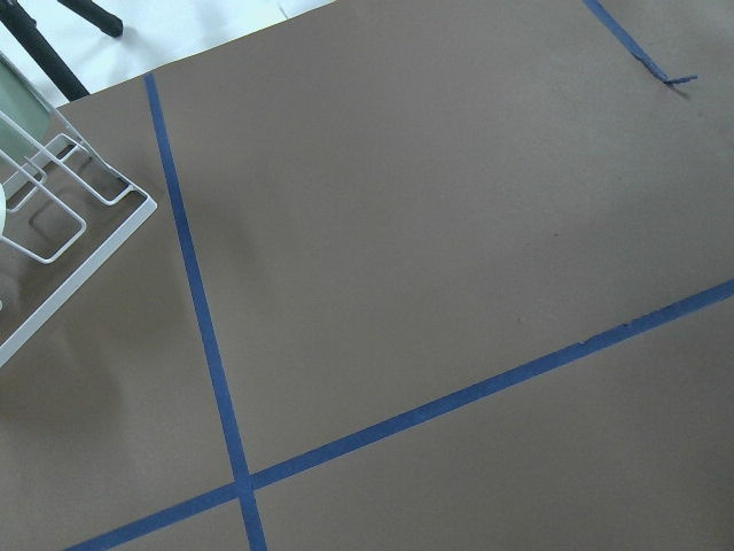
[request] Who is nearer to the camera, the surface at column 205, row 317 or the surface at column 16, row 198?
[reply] surface at column 205, row 317
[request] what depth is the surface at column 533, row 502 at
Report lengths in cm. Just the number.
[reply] 31.2
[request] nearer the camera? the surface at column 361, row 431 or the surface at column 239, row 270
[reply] surface at column 361, row 431
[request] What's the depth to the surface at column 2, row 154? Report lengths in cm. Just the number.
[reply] 36.2
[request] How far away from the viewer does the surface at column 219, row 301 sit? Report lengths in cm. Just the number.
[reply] 39.8
